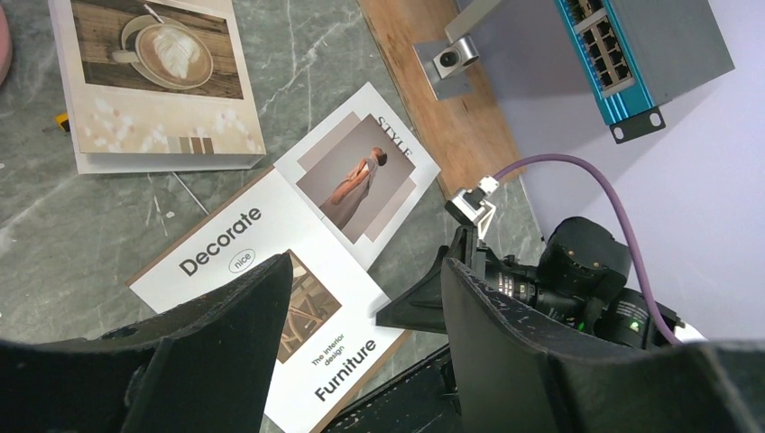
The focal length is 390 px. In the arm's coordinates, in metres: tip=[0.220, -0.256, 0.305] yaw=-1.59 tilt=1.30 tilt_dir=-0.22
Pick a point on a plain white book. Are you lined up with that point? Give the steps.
Plain white book: at (266, 225)
Going straight down, the gripper lands at: (196, 318)
Offset right in the image ≈ 0.030 m
Offset up in the image ≈ 0.079 m
Image right, in the arm's axes = (cos(yaw), sin(yaw)) = (cos(-1.59), sin(-1.59)) = (-0.019, -1.000)
Image up, in the arm's axes = (-sin(yaw), cos(yaw)) = (1.000, -0.019)
Move = offset right × image right + offset up × image up = 0.030 × (-0.019, -1.000) + 0.079 × (1.000, -0.019) = (0.078, -0.032) m
Goal = tip + move = (0.220, -0.256) + (0.078, -0.032) = (0.298, -0.288) m
Length of the move = √(0.078² + (-0.032)²) = 0.084 m
Lined up (within 0.02 m)? 0.084 ≥ 0.02, so no
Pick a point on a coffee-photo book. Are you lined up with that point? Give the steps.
Coffee-photo book: at (163, 112)
Going straight down, the gripper lands at: (196, 318)
Offset right in the image ≈ -0.067 m
Offset up in the image ≈ 0.169 m
Image right, in the arm's axes = (cos(yaw), sin(yaw)) = (cos(-1.59), sin(-1.59)) = (-0.019, -1.000)
Image up, in the arm's axes = (-sin(yaw), cos(yaw)) = (1.000, -0.019)
Move = offset right × image right + offset up × image up = -0.067 × (-0.019, -1.000) + 0.169 × (1.000, -0.019) = (0.170, 0.064) m
Goal = tip + move = (0.220, -0.256) + (0.170, 0.064) = (0.390, -0.192) m
Length of the move = √(0.170² + 0.064²) = 0.182 m
Lined up (within 0.02 m)? 0.182 ≥ 0.02, so no
